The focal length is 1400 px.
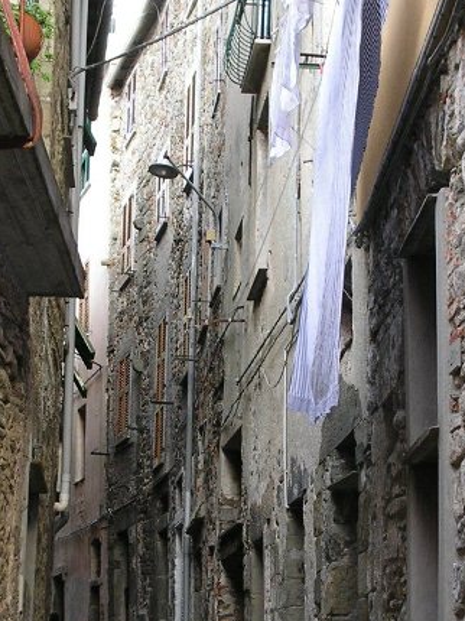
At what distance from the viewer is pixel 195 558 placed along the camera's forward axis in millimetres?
16171

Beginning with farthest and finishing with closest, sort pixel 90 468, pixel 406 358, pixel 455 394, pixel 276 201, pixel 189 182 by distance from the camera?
pixel 90 468 → pixel 189 182 → pixel 276 201 → pixel 406 358 → pixel 455 394

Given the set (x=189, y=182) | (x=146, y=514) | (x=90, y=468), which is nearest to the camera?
(x=189, y=182)

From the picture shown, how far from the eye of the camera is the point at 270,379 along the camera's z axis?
11014 millimetres

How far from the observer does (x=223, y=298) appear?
49.2ft

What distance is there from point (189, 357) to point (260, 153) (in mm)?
4927

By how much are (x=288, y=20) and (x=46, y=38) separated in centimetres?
164

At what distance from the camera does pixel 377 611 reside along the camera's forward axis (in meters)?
6.59

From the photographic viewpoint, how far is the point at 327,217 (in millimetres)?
6000

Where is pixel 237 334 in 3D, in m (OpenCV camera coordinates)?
(0.05, 0.23, 13.54)

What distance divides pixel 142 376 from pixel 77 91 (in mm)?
10752

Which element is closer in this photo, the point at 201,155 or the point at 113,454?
the point at 201,155

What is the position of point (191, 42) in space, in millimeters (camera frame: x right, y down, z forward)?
(-540, -3527, 18750)

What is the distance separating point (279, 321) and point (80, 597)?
1581 cm

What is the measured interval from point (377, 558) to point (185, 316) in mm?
11481

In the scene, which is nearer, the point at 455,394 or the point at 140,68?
the point at 455,394

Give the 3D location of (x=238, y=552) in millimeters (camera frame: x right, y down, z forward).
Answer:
(62, 2315, 13348)

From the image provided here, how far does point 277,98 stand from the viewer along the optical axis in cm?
726

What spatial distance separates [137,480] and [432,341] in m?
15.8

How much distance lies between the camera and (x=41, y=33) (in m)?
7.46

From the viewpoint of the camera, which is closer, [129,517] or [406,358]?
[406,358]

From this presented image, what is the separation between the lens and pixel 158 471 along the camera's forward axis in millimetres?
19721

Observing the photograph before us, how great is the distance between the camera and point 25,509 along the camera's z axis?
7.40 metres
